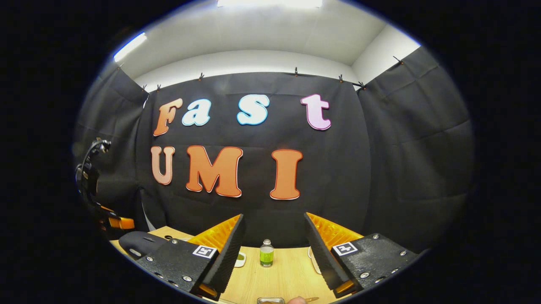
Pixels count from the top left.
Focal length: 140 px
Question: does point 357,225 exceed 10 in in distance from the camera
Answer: yes

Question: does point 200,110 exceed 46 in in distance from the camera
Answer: no

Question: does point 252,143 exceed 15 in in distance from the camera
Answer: yes

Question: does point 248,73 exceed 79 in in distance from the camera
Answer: no

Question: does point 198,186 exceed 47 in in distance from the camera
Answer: no

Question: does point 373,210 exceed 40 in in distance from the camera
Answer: no

